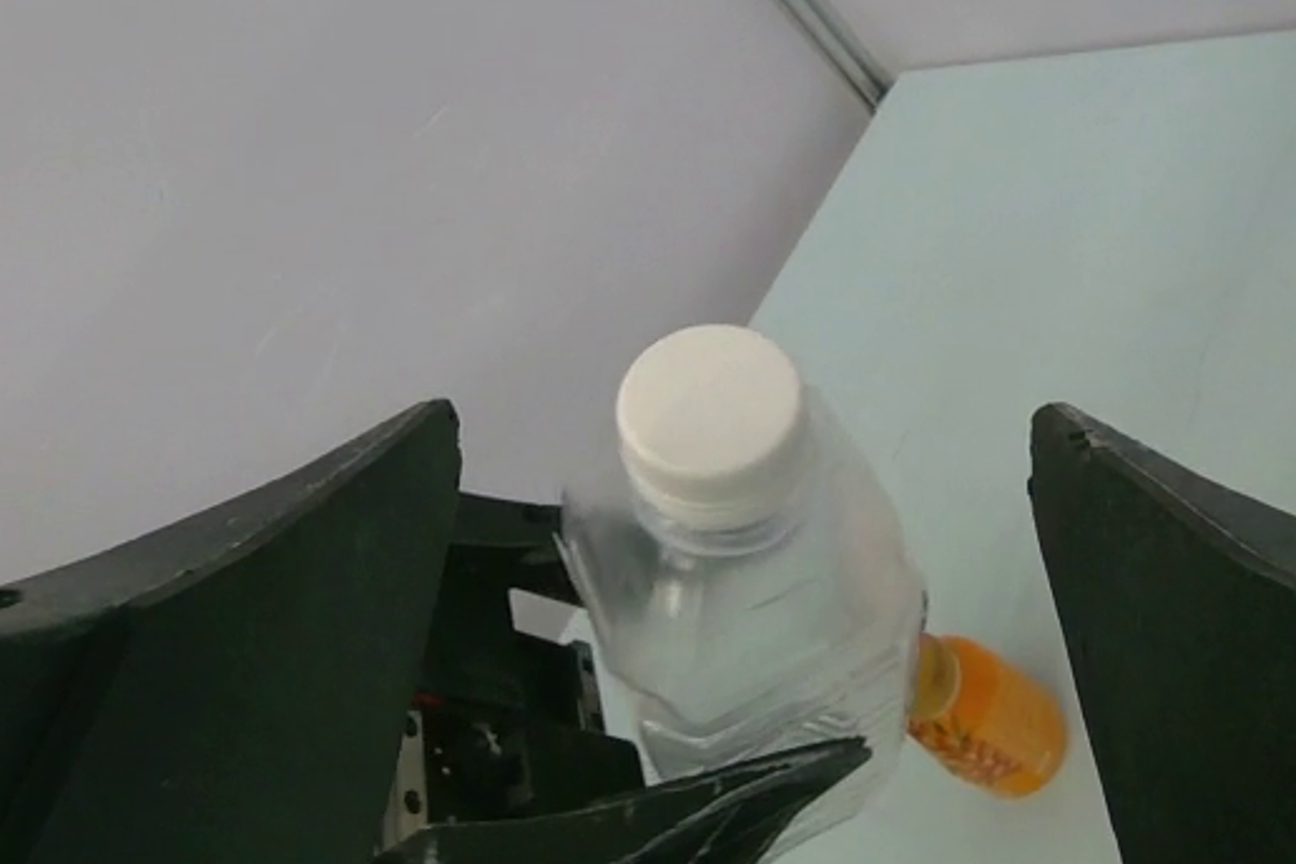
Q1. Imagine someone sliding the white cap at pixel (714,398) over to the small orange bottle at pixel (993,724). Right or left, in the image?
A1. Right.

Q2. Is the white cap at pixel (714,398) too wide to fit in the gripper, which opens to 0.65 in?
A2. Yes.

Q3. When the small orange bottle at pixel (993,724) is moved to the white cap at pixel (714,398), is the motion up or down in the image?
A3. Up.

